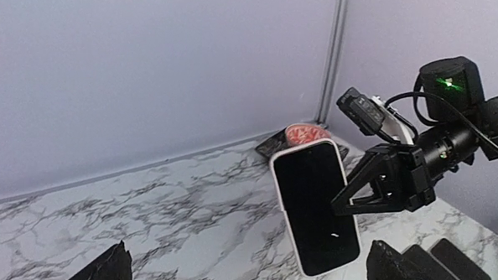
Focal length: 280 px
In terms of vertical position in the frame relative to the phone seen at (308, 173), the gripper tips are further down.
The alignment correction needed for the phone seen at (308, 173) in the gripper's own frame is 65 mm to the right and 88 mm down.
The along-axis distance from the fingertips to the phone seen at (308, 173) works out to 174 mm.
